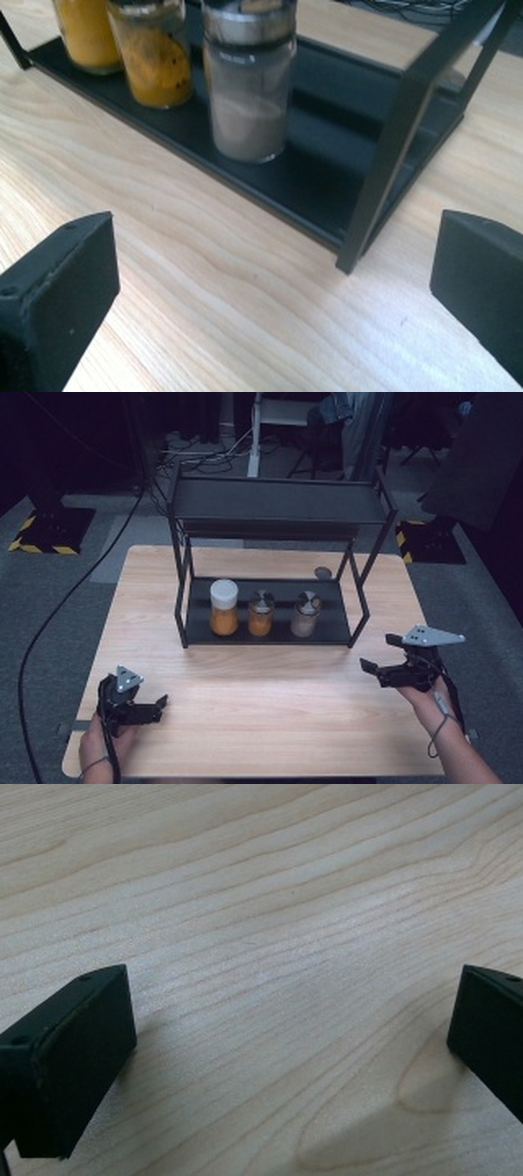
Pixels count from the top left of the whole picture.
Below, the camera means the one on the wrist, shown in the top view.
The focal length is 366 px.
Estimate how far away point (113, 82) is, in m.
0.35
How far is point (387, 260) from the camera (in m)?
0.23
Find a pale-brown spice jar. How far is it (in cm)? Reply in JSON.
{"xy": [249, 79], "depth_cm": 22.5}
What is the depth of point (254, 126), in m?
0.25
